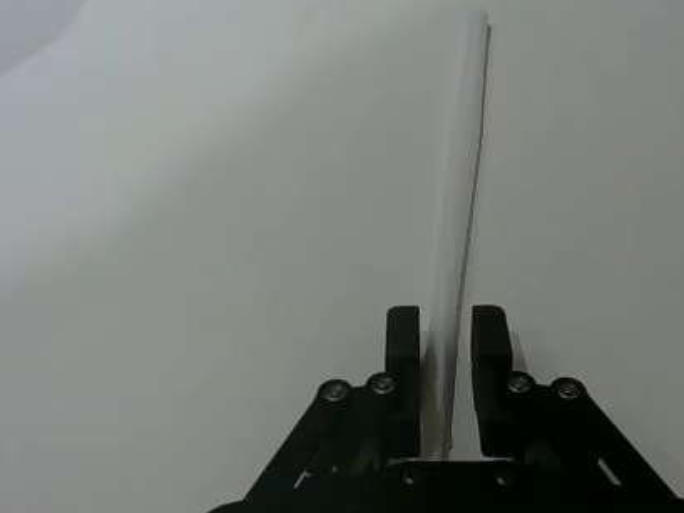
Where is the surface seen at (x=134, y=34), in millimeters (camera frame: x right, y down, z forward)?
(-82, -89, 267)

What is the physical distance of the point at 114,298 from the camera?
0.197m

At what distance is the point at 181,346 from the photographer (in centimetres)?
18.6

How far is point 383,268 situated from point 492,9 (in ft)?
0.438

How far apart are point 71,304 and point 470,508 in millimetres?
135

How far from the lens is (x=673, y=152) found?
0.212 metres

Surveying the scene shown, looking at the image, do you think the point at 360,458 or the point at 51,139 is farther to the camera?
the point at 51,139

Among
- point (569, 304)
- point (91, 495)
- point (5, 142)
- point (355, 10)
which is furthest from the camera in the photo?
point (355, 10)

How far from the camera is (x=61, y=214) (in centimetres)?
21.8

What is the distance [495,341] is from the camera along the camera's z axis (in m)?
0.160

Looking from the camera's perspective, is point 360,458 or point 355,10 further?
point 355,10

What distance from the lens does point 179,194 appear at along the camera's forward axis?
22.1 cm

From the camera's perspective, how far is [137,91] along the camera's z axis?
25.0 centimetres

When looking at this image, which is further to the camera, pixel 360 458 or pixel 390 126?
pixel 390 126

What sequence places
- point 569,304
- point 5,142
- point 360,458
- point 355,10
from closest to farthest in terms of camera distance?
point 360,458
point 569,304
point 5,142
point 355,10

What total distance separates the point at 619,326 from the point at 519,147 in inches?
2.86

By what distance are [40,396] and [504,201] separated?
0.473 ft

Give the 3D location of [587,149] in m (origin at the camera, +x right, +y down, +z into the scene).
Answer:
(0.084, -0.037, 0.216)

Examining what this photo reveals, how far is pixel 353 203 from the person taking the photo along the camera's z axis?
21.4 centimetres

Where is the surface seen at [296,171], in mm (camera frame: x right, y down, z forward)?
(-15, -29, 224)

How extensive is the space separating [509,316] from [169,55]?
0.168 meters

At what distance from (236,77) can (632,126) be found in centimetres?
14.7

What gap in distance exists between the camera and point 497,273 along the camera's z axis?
19.2 cm
